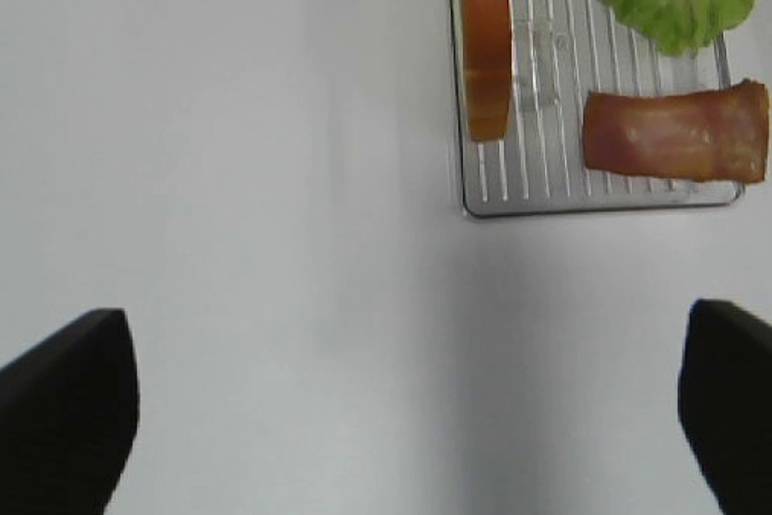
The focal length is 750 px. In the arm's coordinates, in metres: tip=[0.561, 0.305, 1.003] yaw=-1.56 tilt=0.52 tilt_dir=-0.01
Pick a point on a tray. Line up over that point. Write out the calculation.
Tray: at (570, 47)
Going straight down, the gripper lands at: (386, 303)
Error right in the picture ≈ 0.099 m
Error up in the picture ≈ 0.141 m
Picture right, in the arm's axes = (cos(yaw), sin(yaw)) = (cos(-1.56), sin(-1.56)) = (0.011, -1.000)
Picture up, in the arm's axes = (-sin(yaw), cos(yaw)) = (1.000, 0.011)
Move = error right * picture right + error up * picture up = 0.099 * (0.011, -1.000) + 0.141 * (1.000, 0.011) = (0.142, -0.097) m
Goal = tip + move = (0.561, 0.305) + (0.142, -0.097) = (0.703, 0.208) m
Length of the move = sqrt(0.142^2 + (-0.097)^2) = 0.172 m
Already lined up (within 0.02 m)? 0.172 >= 0.02, so no
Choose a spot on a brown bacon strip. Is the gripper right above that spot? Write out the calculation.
Brown bacon strip: at (702, 136)
Going straight down, the gripper lands at: (386, 303)
Error right in the picture ≈ 0.155 m
Error up in the picture ≈ 0.086 m
Picture right, in the arm's axes = (cos(yaw), sin(yaw)) = (cos(-1.56), sin(-1.56)) = (0.011, -1.000)
Picture up, in the arm's axes = (-sin(yaw), cos(yaw)) = (1.000, 0.011)
Move = error right * picture right + error up * picture up = 0.155 * (0.011, -1.000) + 0.086 * (1.000, 0.011) = (0.088, -0.154) m
Goal = tip + move = (0.561, 0.305) + (0.088, -0.154) = (0.649, 0.151) m
Length of the move = sqrt(0.088^2 + (-0.154)^2) = 0.177 m
Lined up (within 0.02 m)? 0.177 >= 0.02, so no
